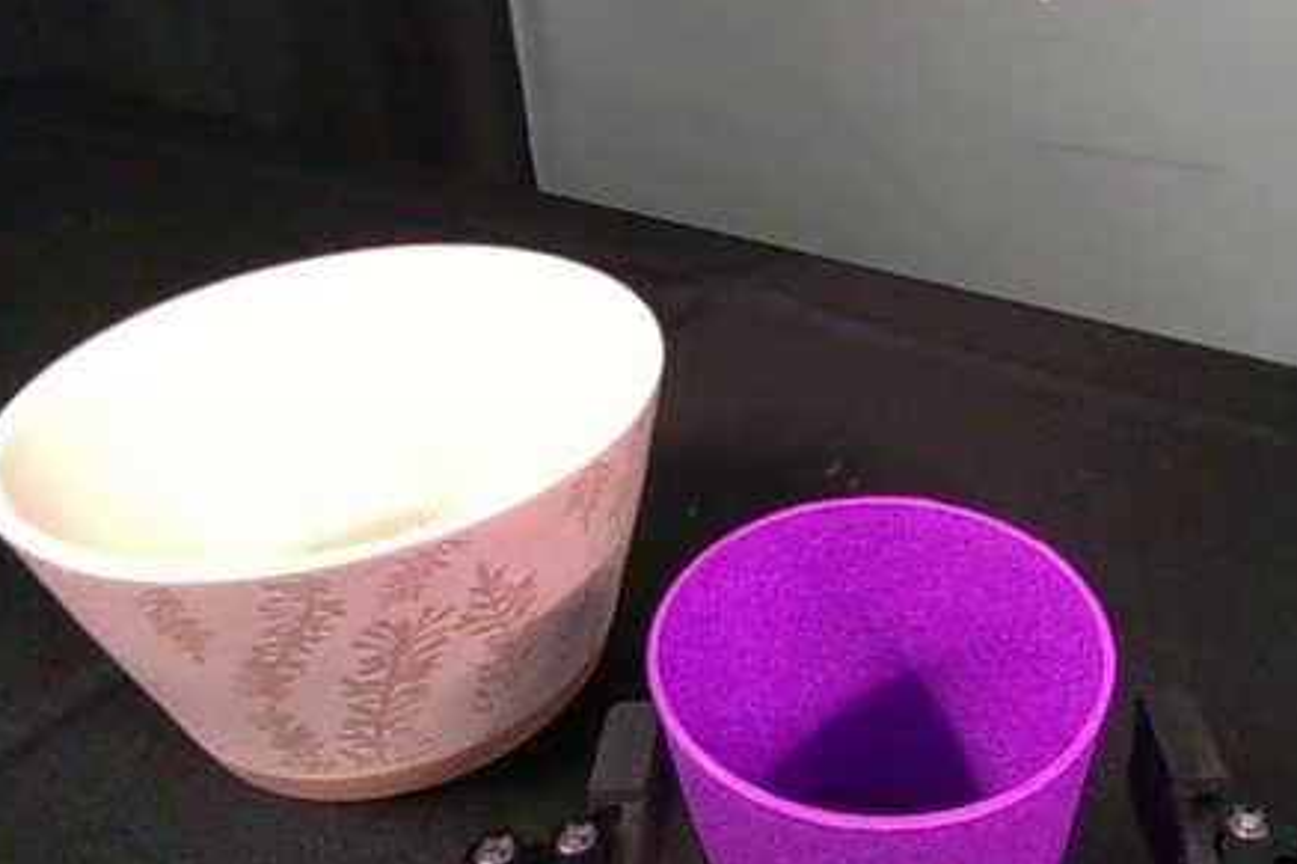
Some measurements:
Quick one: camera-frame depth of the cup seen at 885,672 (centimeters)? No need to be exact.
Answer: 17 cm or so.
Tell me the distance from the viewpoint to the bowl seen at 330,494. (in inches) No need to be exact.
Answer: Somewhere near 12 in.
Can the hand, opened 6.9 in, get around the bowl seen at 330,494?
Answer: Yes.
